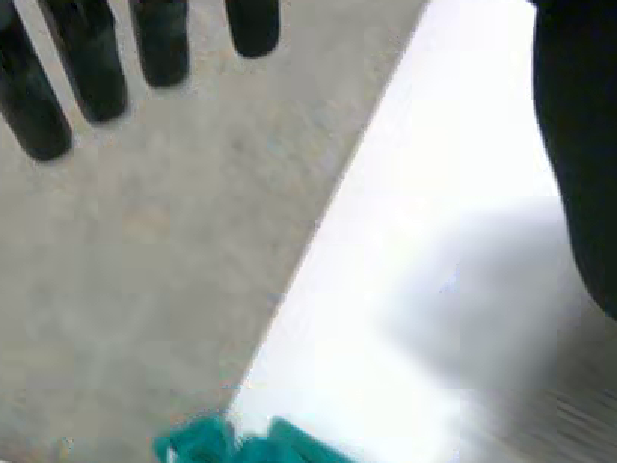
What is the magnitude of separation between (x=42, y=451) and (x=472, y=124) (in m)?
0.481

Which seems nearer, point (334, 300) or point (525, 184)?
point (525, 184)

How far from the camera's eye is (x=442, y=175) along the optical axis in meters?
0.363

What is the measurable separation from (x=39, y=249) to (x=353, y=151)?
0.985 ft

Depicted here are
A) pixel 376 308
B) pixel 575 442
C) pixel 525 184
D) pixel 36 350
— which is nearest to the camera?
pixel 575 442

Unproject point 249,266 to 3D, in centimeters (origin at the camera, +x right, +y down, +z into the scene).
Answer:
(-5.7, 3.4, 56.0)

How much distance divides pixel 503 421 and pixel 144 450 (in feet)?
1.439

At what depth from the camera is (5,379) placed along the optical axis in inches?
20.56

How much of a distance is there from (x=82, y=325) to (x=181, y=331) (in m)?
0.092

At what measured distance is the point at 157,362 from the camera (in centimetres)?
55.3

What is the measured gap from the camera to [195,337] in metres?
0.558

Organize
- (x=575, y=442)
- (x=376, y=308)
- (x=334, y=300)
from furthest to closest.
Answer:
1. (x=334, y=300)
2. (x=376, y=308)
3. (x=575, y=442)

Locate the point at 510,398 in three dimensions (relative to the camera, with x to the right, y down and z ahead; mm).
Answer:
(76, 63, 224)

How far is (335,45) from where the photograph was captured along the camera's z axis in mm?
550

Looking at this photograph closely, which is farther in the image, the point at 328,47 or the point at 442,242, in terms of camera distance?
the point at 328,47

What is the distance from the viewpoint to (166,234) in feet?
1.765

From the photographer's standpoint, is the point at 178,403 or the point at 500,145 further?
the point at 178,403

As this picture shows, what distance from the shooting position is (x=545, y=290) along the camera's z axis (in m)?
0.236

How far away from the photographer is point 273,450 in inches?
12.83

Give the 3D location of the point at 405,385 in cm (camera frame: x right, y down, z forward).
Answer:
(4.7, 7.6, 29.2)

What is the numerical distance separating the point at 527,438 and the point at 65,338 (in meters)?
0.443

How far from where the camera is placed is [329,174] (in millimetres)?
565

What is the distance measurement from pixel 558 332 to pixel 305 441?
0.174m
